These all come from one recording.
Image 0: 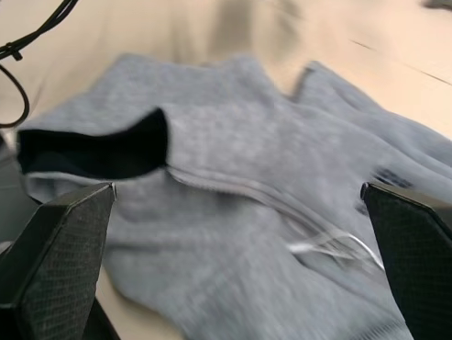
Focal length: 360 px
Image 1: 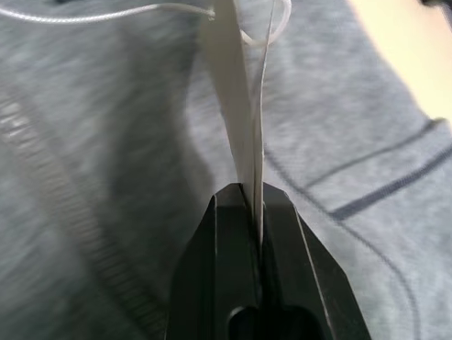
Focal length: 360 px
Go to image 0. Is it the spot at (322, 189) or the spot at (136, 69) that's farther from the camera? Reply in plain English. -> It would be the spot at (136, 69).
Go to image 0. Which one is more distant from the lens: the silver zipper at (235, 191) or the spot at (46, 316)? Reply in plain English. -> My answer is the silver zipper at (235, 191).
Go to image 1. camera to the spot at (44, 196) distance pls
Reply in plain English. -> Approximately 8.6 cm.
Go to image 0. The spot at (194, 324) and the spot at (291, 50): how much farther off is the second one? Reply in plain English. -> That's about 20.0 cm.
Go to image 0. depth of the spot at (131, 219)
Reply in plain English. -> I'd estimate 23.3 cm.
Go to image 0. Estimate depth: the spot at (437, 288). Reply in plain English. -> The spot at (437, 288) sits about 7.1 cm away.
